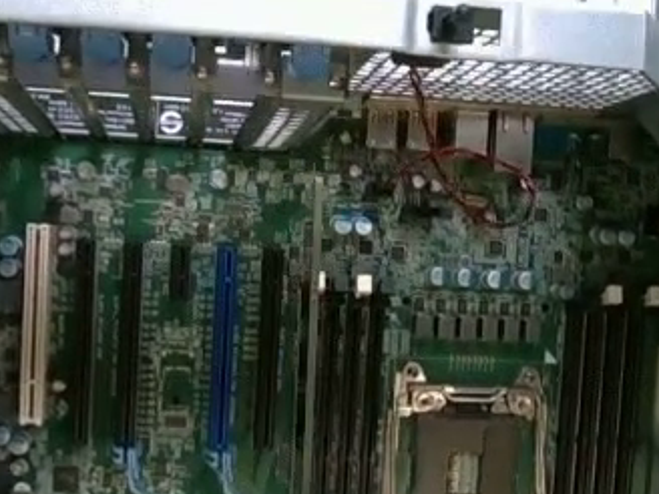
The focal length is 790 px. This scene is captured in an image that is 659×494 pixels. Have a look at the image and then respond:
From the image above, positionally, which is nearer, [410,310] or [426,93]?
[426,93]

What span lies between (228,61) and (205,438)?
177mm

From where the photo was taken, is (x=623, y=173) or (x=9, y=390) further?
(x=623, y=173)

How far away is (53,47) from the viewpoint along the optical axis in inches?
8.89

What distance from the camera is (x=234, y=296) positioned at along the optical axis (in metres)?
0.344

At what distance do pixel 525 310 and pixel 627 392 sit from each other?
0.064 meters

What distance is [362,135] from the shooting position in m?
0.362

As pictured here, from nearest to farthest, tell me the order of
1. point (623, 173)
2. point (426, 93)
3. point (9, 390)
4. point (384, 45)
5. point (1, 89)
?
point (384, 45) < point (1, 89) < point (426, 93) < point (9, 390) < point (623, 173)

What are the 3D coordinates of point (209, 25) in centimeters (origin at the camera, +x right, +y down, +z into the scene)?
(-3.0, -5.6, 20.1)

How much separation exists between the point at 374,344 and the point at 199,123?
130 millimetres

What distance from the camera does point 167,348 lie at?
34.4 centimetres

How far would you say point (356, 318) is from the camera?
0.357 m

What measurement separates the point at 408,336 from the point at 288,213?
0.078 m

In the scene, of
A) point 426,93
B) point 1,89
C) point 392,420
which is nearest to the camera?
point 1,89

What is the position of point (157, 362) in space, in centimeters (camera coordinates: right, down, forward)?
(-7.6, 5.1, 34.3)

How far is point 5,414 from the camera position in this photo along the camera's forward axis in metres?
0.326

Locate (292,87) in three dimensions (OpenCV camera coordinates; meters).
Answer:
(-0.012, -0.049, 0.249)

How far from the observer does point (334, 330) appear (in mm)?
357

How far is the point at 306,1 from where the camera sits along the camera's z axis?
20.7cm

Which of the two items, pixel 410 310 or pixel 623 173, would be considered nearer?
pixel 410 310

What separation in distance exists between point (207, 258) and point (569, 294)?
166 millimetres

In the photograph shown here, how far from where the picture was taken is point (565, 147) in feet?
1.256

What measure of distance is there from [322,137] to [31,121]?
127mm
